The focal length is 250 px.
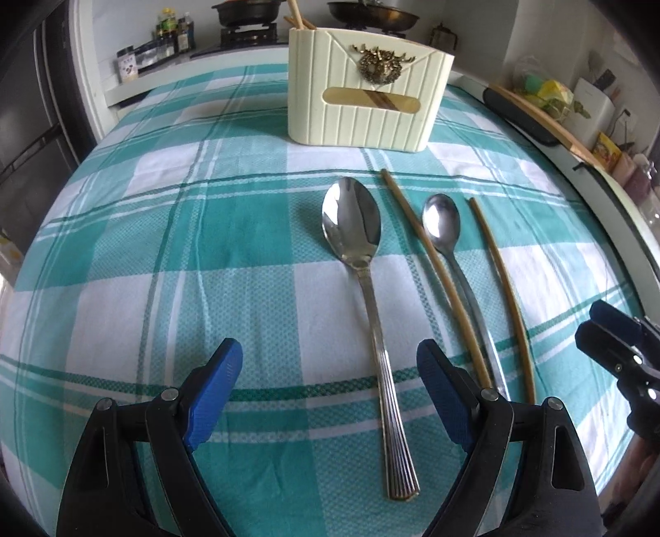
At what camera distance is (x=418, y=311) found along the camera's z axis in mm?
147

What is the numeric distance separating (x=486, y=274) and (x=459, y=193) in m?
0.098

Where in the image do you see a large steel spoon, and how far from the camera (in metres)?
(363, 269), 0.160 metres

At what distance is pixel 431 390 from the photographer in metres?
0.094

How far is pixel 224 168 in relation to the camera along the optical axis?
0.697 feet

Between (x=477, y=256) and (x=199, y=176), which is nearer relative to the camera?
(x=477, y=256)

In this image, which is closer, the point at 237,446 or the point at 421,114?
the point at 237,446

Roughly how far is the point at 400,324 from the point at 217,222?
0.476 feet

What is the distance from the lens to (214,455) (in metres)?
0.093

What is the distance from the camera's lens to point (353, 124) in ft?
0.733

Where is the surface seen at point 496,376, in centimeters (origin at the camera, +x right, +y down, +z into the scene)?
(10.6, 6.4, 12.5)

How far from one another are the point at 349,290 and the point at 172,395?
0.365 feet

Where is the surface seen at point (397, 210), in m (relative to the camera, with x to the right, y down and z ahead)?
(0.056, -0.050, 0.195)

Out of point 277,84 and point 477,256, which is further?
point 277,84

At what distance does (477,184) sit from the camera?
23.7 cm

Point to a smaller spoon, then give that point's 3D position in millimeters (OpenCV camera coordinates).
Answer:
(449, 247), at (91, -20, 176)

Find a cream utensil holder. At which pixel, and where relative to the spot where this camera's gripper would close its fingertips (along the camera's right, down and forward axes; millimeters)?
(366, 111), offset (38, -193, 80)

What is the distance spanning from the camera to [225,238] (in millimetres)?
167

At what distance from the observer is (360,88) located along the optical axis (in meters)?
0.189

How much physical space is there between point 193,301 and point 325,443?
10.9 centimetres
